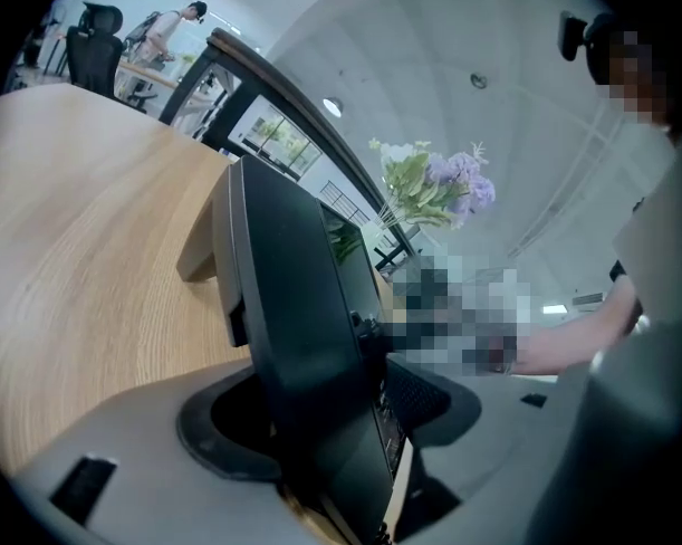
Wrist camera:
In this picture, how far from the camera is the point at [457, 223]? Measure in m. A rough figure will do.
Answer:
About 0.25 m.
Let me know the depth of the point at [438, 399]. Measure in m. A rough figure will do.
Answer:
Estimated at 0.07 m.
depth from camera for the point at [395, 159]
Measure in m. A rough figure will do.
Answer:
I'd say 0.26 m.
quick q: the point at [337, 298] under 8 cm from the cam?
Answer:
No
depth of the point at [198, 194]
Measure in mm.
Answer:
167 mm.
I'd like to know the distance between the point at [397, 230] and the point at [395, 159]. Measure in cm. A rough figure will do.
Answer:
It's about 95 cm.
